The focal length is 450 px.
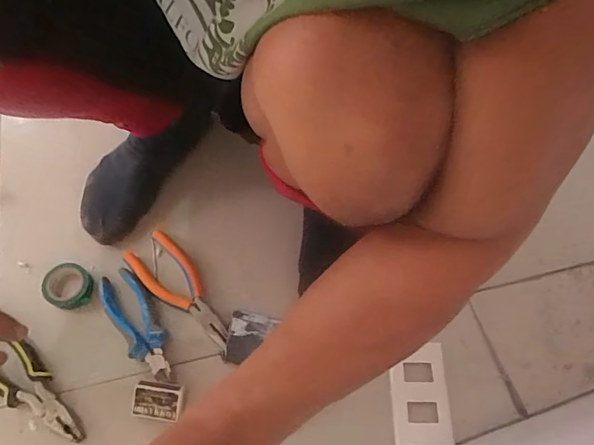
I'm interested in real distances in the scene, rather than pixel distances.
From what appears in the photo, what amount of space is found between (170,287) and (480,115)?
0.471 metres

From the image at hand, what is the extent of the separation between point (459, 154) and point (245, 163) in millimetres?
479

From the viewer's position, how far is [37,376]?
1.698 feet

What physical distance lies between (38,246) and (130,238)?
12.1cm

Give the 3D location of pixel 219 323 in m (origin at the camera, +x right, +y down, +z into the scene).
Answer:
(-0.097, 0.127, 0.565)

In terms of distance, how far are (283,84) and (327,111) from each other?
0.028 metres

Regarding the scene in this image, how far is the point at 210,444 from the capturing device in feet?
0.923

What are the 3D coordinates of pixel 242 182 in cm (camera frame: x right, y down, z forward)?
(-8.2, -6.1, 68.4)

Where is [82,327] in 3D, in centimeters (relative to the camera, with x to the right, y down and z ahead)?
(-26.8, 13.2, 56.2)

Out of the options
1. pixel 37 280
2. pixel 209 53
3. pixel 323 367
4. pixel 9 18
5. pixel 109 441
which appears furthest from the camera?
pixel 37 280

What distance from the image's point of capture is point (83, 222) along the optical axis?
0.606 meters

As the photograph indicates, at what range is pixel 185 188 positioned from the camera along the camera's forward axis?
0.654 m

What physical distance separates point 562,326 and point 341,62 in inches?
21.50

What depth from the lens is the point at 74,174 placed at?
2.081ft

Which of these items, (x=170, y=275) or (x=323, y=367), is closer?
(x=323, y=367)

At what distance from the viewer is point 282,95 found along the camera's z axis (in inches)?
9.19

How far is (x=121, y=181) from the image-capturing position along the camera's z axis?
2.057ft

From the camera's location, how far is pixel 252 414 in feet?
0.969

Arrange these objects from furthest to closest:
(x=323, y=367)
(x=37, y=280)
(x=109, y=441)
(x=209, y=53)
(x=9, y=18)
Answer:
(x=37, y=280)
(x=109, y=441)
(x=9, y=18)
(x=209, y=53)
(x=323, y=367)

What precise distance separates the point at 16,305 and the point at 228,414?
0.417 m

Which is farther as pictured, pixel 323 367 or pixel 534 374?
pixel 534 374

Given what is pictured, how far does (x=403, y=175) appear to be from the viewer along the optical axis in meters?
0.240
